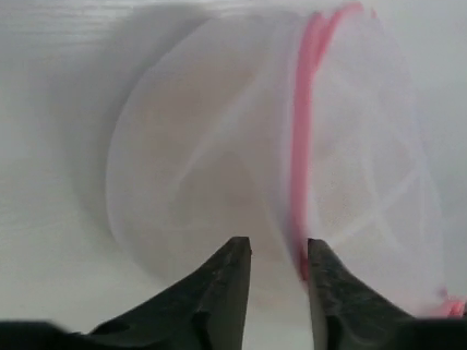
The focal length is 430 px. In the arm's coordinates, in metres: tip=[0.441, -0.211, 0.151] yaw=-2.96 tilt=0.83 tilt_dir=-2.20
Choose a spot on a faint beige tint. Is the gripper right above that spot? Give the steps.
Faint beige tint: at (176, 166)
Going straight down, the gripper lands at: (145, 168)
Gap right in the picture ≈ 0.014 m
Gap up in the picture ≈ 0.000 m
Picture right, in the arm's axes = (cos(yaw), sin(yaw)) = (cos(-2.96), sin(-2.96)) = (-0.984, -0.181)
Picture up, in the arm's axes = (-sin(yaw), cos(yaw)) = (0.181, -0.984)
Move = gap right * picture right + gap up * picture up = 0.014 * (-0.984, -0.181) + 0.000 * (0.181, -0.984) = (-0.014, -0.003) m
Goal = tip + move = (0.441, -0.211) + (-0.014, -0.003) = (0.427, -0.214) m
Length of the move = sqrt((-0.014)^2 + (-0.003)^2) = 0.014 m
Lined up (within 0.02 m)? 0.014 < 0.02, so yes
